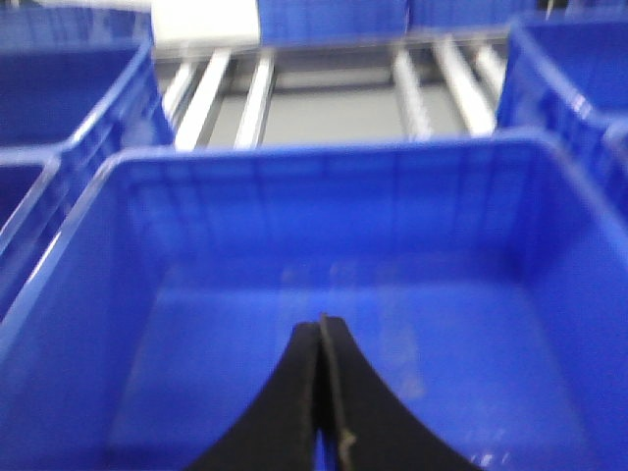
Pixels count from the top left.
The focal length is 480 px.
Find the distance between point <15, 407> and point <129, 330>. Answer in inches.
6.4
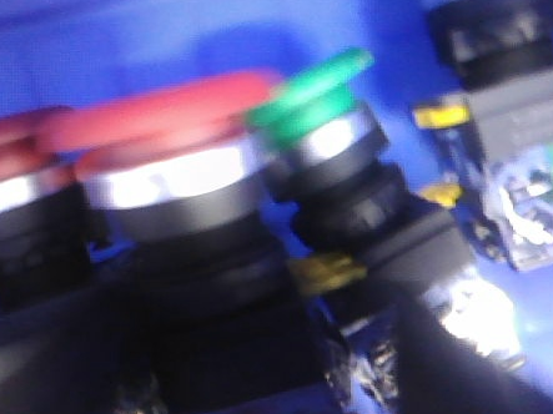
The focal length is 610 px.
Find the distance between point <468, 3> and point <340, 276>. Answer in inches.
2.6
